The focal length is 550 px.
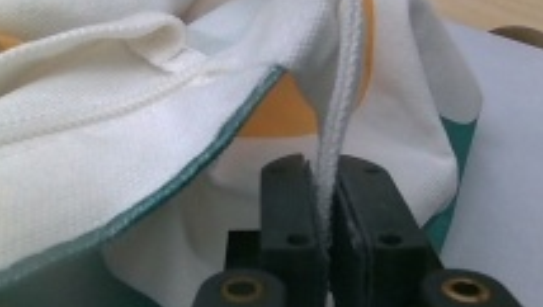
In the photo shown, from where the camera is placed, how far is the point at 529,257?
222 millimetres

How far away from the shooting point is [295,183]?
0.302 feet

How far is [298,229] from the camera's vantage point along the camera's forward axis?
7.8cm

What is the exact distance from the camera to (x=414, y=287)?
0.073 meters

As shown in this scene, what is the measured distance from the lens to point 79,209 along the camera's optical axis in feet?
0.241

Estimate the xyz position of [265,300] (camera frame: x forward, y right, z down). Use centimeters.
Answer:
(6.4, -0.1, 1.7)

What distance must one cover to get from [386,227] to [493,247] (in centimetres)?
16.9

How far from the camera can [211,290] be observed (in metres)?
0.067

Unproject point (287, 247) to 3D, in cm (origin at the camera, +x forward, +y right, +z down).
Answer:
(7.4, 0.2, 1.3)

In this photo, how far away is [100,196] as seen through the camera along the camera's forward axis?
76 millimetres

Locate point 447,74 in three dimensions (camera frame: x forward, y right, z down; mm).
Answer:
(225, 72, -32)

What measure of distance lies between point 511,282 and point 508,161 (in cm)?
6.1

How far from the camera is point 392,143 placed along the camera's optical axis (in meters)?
0.166

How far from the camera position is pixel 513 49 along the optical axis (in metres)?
0.295
